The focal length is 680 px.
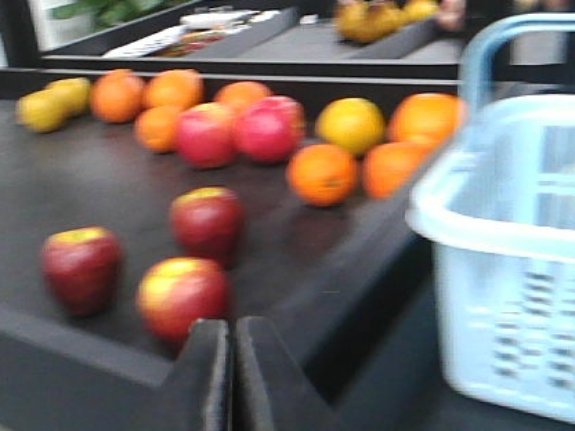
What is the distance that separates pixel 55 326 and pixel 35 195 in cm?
50.2

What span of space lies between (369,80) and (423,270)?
0.53m

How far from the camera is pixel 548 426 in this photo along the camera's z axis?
475 millimetres

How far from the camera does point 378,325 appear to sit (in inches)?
21.31

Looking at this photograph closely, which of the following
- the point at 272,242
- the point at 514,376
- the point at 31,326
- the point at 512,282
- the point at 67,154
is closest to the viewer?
the point at 512,282

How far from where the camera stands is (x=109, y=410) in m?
0.47

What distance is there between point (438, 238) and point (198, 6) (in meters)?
1.84

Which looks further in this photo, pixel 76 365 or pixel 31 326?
pixel 31 326

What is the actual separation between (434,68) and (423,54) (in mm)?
354

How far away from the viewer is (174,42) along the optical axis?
5.480 feet

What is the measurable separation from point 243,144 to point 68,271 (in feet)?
1.29

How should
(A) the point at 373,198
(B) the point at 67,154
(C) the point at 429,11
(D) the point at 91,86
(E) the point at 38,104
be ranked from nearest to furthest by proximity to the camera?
(A) the point at 373,198 < (B) the point at 67,154 < (E) the point at 38,104 < (D) the point at 91,86 < (C) the point at 429,11

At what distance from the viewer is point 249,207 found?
0.85 meters

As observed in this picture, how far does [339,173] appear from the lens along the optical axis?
0.79 metres

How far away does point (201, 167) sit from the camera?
0.98 m

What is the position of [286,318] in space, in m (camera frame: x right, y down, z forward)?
(-0.001, 0.074, 0.497)

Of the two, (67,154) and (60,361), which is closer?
(60,361)

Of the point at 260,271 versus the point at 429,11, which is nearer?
the point at 260,271

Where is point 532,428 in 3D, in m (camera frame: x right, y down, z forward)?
(0.160, 0.141, 0.475)

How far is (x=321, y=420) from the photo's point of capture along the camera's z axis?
0.282 ft

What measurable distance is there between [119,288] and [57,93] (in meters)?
0.70

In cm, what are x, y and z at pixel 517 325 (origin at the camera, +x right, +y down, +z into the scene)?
(14.4, 6.9, 45.0)

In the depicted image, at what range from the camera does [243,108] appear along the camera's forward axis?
103.4 centimetres
